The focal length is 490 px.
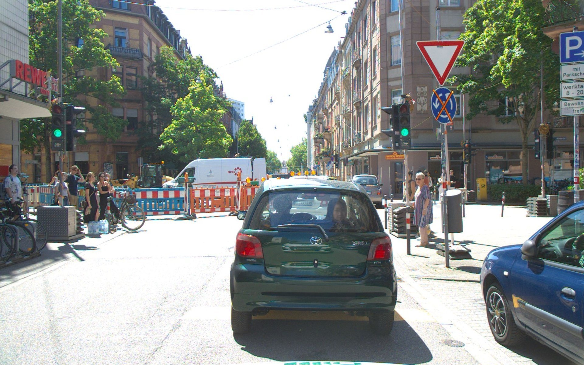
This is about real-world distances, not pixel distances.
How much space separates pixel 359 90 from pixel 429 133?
13.1m

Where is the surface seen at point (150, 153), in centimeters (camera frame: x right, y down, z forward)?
(-1256, -216, 4216)

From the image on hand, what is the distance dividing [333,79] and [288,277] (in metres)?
64.8

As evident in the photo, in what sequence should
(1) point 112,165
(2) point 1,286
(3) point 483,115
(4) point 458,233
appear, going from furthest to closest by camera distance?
(1) point 112,165 > (3) point 483,115 > (4) point 458,233 > (2) point 1,286

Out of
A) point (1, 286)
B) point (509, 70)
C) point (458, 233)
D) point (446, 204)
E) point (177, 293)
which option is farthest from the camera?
point (446, 204)

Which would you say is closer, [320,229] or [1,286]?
[320,229]

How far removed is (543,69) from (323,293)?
15678 millimetres

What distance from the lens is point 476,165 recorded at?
1298 inches

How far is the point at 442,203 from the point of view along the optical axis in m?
27.2

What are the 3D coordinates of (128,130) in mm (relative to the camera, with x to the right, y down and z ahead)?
(-15146, -4196, 44087)

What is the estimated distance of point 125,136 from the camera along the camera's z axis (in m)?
44.0

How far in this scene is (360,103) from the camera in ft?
143

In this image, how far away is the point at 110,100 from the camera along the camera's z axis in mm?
43120

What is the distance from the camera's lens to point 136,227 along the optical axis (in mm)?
14942

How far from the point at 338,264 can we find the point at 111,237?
10.2m

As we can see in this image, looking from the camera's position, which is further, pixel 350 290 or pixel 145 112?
pixel 145 112

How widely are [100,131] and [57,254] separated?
29.5 m

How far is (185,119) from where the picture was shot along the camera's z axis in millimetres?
43157

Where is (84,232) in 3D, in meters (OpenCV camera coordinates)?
(-5.64, 1.33, 13.04)

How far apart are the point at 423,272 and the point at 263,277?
4.60m

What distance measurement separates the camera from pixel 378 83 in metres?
34.8

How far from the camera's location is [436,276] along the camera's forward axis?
25.9ft

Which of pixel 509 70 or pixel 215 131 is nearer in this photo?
pixel 509 70
